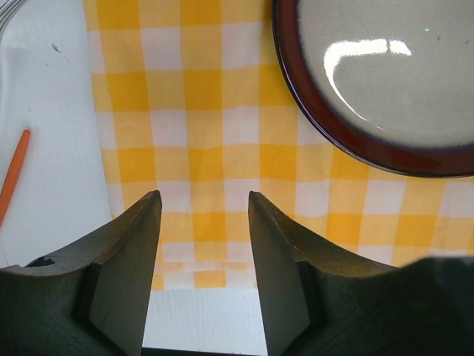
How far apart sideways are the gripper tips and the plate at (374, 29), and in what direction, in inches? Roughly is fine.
4 in right
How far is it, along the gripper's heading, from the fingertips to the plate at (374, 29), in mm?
90 mm
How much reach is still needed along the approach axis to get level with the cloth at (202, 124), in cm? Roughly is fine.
7 cm
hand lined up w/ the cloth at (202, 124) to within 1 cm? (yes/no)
no
